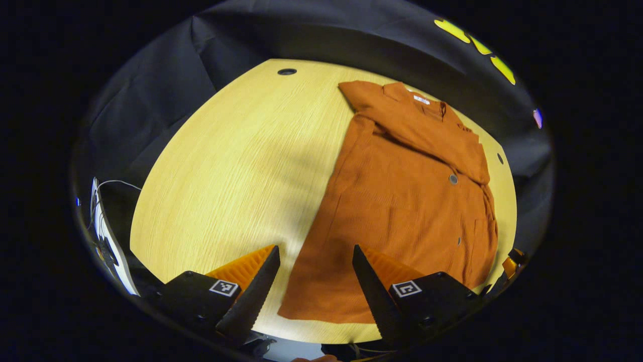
Calculate the distance from the spot at pixel (316, 101) to the garment at (402, 201). Report lengths in millimetres. Leave out the unit.
262
Estimate how far from the lens the garment at (402, 201) is. Report lengths in millimetres. Leave out the unit.
207
Give me the range from the camera to the spot at pixel (370, 219). Report lengths in millimetres. Leave out the unit.
195
